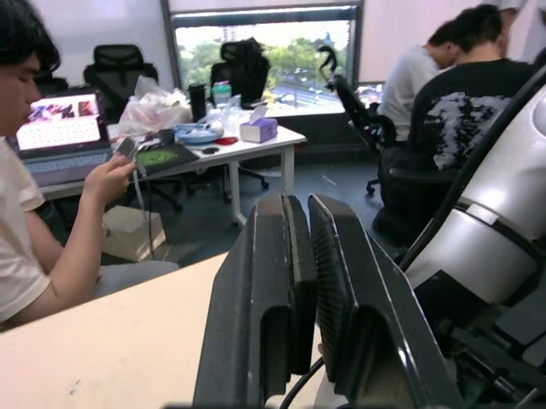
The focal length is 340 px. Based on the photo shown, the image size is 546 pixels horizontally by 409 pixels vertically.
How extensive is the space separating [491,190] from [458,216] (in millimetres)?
25

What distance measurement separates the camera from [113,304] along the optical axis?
1.658ft

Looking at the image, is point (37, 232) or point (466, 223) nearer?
point (466, 223)

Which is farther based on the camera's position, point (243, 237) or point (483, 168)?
point (483, 168)

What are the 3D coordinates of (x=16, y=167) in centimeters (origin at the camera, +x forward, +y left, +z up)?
(70.3, 54.5, 7.6)

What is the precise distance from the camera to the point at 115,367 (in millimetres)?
404

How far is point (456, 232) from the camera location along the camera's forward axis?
0.214 metres

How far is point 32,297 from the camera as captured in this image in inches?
23.84

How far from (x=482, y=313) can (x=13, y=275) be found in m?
0.712

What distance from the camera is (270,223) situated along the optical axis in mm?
74

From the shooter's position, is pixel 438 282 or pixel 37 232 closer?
pixel 438 282

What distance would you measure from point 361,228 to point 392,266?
0.42 inches

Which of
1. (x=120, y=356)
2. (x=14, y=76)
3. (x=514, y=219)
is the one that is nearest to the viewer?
(x=514, y=219)

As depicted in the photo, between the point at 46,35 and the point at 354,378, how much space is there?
708 mm

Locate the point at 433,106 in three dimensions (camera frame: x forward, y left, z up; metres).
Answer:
(1.207, -0.590, 0.351)

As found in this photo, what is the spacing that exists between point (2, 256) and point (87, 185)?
0.676ft

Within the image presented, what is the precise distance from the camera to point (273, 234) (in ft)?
0.233

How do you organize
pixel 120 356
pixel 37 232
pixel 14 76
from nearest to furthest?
pixel 120 356, pixel 14 76, pixel 37 232

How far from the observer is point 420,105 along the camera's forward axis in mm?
1247

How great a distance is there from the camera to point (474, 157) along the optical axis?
0.213 meters

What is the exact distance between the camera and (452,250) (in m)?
0.214

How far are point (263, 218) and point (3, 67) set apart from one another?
63.8cm

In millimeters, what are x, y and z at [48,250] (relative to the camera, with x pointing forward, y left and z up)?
(762, 517, -109)
